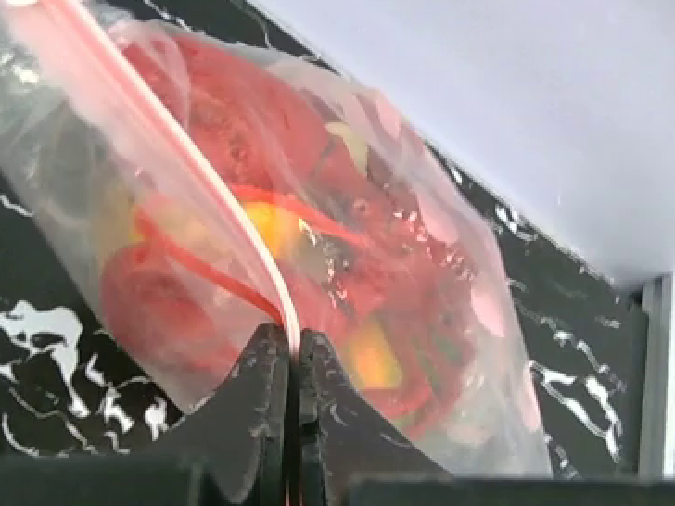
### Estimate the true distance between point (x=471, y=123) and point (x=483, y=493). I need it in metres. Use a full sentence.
The Euclidean distance from point (x=471, y=123) to point (x=483, y=493) measures 0.520 m.

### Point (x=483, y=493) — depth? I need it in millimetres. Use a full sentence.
Looking through the camera, point (x=483, y=493) is about 37 mm away.

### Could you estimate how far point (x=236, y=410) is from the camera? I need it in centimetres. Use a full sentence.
The distance from the camera to point (x=236, y=410) is 9.6 cm.

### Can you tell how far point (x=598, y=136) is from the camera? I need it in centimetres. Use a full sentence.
Looking through the camera, point (x=598, y=136) is about 52.9 cm away.

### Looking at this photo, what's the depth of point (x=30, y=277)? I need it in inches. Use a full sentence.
Looking through the camera, point (x=30, y=277) is about 12.4 in away.

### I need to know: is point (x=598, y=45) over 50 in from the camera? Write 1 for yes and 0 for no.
0

